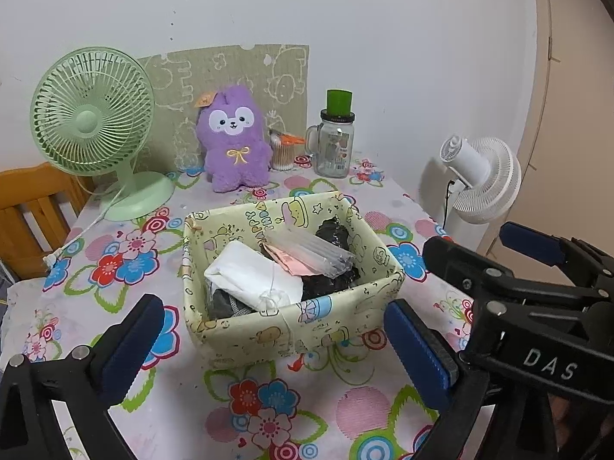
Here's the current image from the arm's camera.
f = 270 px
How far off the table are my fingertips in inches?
6.3 in

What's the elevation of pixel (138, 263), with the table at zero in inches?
0.0 in

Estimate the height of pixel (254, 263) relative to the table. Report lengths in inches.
3.6 in

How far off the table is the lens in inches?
10.5 in

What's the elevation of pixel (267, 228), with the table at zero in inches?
2.5 in

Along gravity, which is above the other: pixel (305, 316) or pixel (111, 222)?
pixel (305, 316)

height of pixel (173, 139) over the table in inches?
3.1 in

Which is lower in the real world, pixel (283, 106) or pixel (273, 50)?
pixel (283, 106)

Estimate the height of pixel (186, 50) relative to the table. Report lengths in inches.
11.0 in

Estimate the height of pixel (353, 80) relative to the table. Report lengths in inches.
7.7 in

